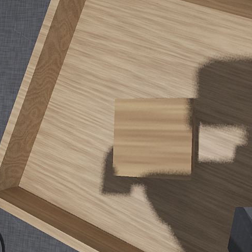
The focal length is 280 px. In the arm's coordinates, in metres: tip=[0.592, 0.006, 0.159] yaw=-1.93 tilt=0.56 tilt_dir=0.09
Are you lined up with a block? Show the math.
Block: at (154, 138)
Going straight down, the gripper lands at: (168, 174)
Error right in the image: about -0.001 m
Error up in the image: about 0.031 m
Image right, in the arm's axes = (cos(yaw), sin(yaw)) = (cos(-1.93), sin(-1.93)) = (-0.352, -0.936)
Image up, in the arm's axes = (-sin(yaw), cos(yaw)) = (0.936, -0.352)
Move = error right * image right + error up * image up = -0.001 * (-0.352, -0.936) + 0.031 * (0.936, -0.352) = (0.029, -0.010) m
New position = tip + move = (0.592, 0.006) + (0.029, -0.010) = (0.621, -0.004) m
Distance to move = sqrt(0.029^2 + (-0.010)^2) = 0.031 m
Lined up (within 0.02 m)? 0.031 >= 0.02, so no
